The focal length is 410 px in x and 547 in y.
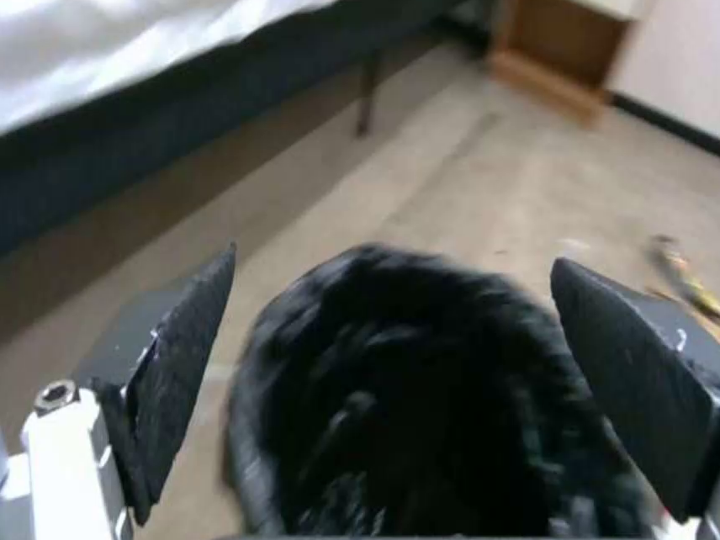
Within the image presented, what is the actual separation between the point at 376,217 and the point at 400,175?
0.157 meters

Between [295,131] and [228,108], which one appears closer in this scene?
[228,108]

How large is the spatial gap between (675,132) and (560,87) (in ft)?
1.684

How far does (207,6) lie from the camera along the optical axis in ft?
1.451

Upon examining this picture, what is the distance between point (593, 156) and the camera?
4.130 feet

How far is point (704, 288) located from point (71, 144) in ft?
3.820

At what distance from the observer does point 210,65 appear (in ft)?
1.651

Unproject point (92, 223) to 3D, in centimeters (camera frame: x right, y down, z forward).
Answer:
(-43.9, -5.7, 66.4)

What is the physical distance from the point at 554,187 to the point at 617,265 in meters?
0.233

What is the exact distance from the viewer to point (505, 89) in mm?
1436

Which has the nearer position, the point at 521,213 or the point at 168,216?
the point at 168,216

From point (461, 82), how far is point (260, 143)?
78.0cm

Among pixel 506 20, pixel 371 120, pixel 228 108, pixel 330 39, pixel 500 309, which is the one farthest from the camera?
pixel 506 20

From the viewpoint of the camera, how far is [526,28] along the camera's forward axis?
1638 mm

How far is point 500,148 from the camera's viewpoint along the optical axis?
1152 millimetres

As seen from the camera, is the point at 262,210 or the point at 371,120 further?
the point at 371,120

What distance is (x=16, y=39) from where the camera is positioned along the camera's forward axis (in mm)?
304

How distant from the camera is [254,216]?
2.480 ft

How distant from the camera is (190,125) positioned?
0.520m

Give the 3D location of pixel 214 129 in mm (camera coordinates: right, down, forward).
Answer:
(-201, -145, 561)

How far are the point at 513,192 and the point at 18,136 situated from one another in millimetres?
959

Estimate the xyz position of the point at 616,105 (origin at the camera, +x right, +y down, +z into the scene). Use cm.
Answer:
(100.9, -48.5, 159.1)

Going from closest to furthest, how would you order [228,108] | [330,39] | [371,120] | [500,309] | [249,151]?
[500,309], [228,108], [330,39], [249,151], [371,120]
